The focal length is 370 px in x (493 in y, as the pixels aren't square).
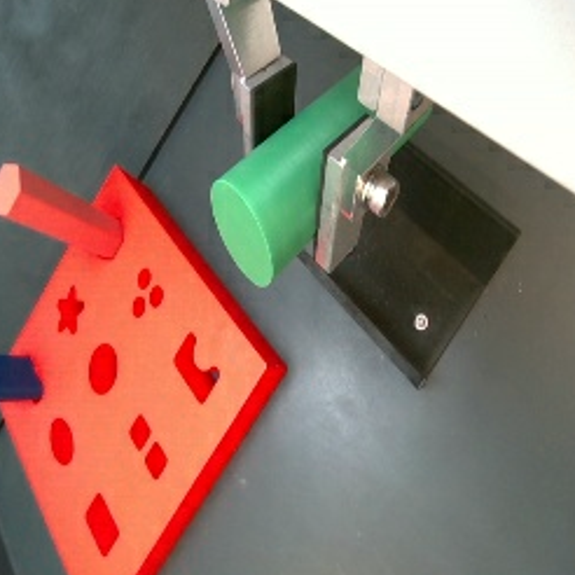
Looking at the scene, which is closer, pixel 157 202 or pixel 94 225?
pixel 94 225

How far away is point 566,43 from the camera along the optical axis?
0.184 ft

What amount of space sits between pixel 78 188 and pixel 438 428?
1.310ft

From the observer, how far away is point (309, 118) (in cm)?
14.4

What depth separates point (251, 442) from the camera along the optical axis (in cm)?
33.1

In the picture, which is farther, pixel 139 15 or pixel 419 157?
pixel 139 15

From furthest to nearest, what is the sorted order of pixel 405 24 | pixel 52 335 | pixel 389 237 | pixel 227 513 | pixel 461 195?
pixel 52 335 → pixel 227 513 → pixel 389 237 → pixel 461 195 → pixel 405 24

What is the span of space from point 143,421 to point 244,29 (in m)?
0.275

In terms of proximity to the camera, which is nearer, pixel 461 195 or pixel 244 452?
pixel 461 195

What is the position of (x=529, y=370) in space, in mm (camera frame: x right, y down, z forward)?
(175, 45, 269)

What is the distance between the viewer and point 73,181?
1.282ft

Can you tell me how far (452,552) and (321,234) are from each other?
233mm

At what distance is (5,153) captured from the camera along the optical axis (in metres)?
0.364

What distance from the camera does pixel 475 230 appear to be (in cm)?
26.9

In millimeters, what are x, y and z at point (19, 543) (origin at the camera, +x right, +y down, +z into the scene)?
(-304, 218, 404)

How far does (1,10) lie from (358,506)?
0.464m

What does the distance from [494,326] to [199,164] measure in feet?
0.986

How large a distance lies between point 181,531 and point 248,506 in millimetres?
69

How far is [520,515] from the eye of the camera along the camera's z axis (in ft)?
0.849

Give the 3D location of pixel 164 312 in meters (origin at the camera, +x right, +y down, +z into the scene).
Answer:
(-0.109, 0.016, 0.321)

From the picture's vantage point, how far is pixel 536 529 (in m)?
0.255

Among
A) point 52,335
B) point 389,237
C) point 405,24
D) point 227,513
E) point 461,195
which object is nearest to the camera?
point 405,24

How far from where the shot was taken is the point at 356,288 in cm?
31.1
